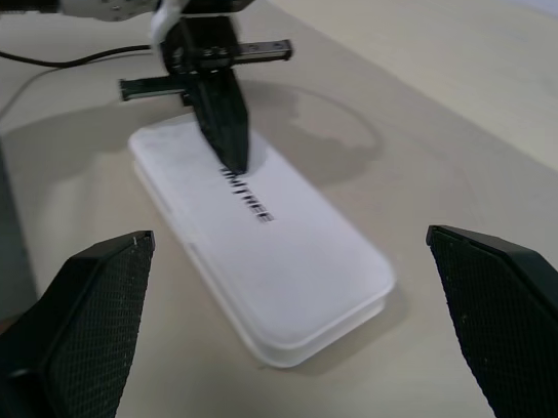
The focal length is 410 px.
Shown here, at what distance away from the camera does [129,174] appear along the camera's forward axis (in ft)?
0.987

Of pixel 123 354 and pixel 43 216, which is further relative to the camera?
pixel 43 216

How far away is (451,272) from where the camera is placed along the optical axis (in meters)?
0.093

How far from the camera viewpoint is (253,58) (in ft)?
1.006

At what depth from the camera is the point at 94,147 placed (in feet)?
1.055

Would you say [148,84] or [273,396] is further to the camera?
[148,84]

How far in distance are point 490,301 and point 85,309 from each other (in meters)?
0.072

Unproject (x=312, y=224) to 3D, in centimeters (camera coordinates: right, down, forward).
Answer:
(2.1, 1.0, 25.9)

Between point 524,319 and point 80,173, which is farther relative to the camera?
point 80,173

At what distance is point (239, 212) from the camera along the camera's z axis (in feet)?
0.856

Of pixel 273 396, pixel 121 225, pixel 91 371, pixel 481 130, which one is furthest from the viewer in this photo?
pixel 481 130

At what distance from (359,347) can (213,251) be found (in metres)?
0.098

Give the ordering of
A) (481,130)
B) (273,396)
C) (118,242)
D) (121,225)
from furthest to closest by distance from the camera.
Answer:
1. (481,130)
2. (121,225)
3. (273,396)
4. (118,242)

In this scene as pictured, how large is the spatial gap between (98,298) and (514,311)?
72 mm

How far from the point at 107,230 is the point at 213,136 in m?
0.096

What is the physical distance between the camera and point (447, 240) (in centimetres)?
9.5

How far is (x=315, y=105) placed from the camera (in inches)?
15.11

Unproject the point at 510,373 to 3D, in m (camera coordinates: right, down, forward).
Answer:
(0.040, 0.029, 0.071)

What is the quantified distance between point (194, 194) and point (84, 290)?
0.679 ft

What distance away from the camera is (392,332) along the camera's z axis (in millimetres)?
225

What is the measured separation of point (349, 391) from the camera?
0.199 metres

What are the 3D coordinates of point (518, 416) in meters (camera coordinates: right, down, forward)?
(0.040, 0.035, 0.069)

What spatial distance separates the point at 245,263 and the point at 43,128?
0.760ft
